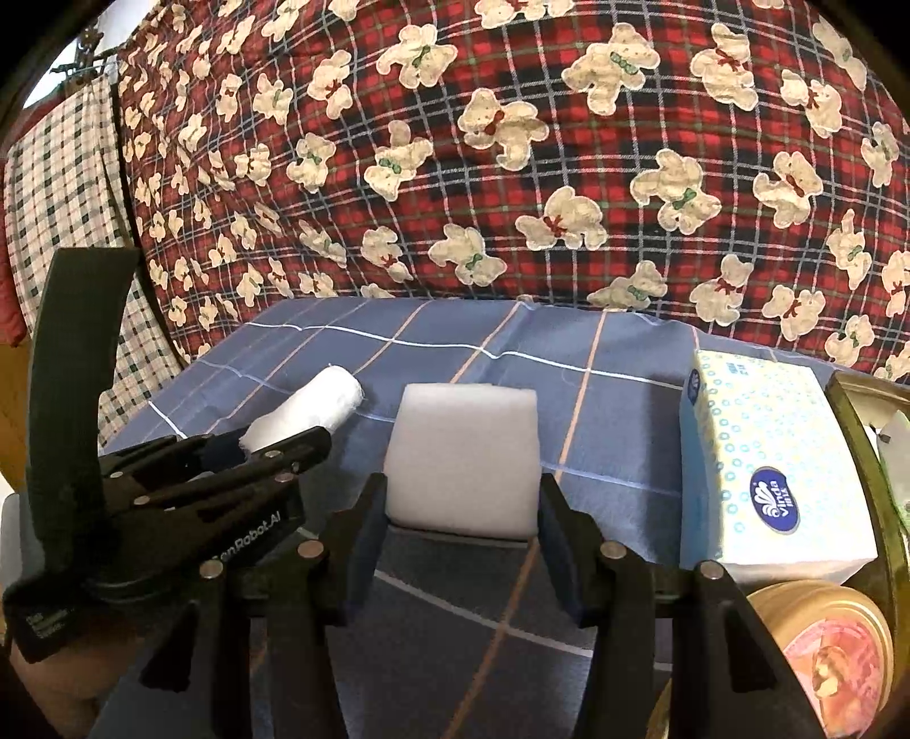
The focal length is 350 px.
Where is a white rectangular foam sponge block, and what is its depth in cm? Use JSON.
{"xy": [462, 457], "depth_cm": 11.6}
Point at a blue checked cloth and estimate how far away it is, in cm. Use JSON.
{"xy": [462, 642], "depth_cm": 11.5}
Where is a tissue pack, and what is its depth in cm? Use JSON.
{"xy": [740, 506], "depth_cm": 8.8}
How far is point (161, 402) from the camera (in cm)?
29.6
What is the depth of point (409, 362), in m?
0.278
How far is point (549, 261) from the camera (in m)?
0.288
